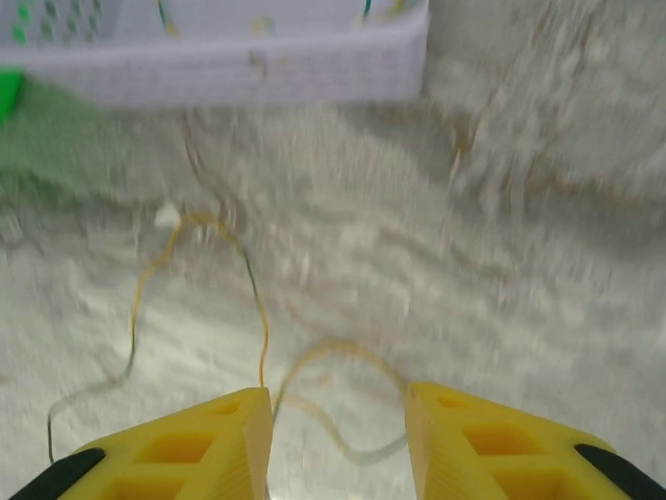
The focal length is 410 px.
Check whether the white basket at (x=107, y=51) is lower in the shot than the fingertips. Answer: no
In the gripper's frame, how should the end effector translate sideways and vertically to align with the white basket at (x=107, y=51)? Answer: 119 millimeters to the left, 76 millimeters up
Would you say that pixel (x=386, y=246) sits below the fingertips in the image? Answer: no
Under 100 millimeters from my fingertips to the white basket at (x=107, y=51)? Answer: no
